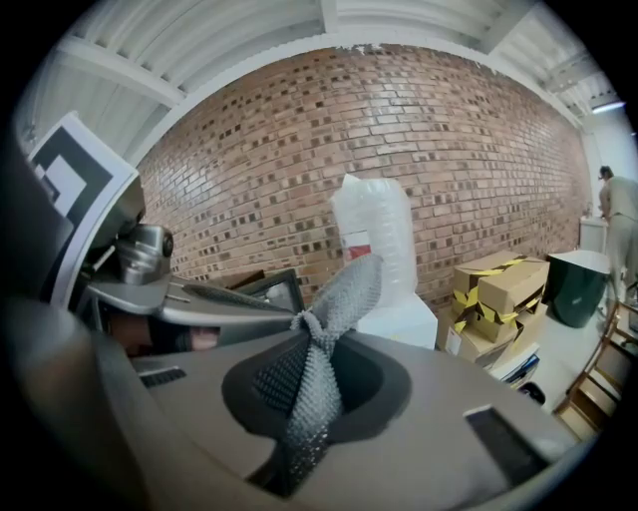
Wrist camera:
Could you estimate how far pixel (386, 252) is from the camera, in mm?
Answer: That's 450 mm.
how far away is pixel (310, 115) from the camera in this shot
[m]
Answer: Its depth is about 0.688 m.
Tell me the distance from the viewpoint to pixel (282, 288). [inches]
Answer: The camera is 27.7 in from pixel (282, 288).
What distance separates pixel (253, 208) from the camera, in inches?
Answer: 33.4 in from the camera.
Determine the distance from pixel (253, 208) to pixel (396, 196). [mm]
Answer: Roughly 773 mm.
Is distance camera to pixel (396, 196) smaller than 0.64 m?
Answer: yes
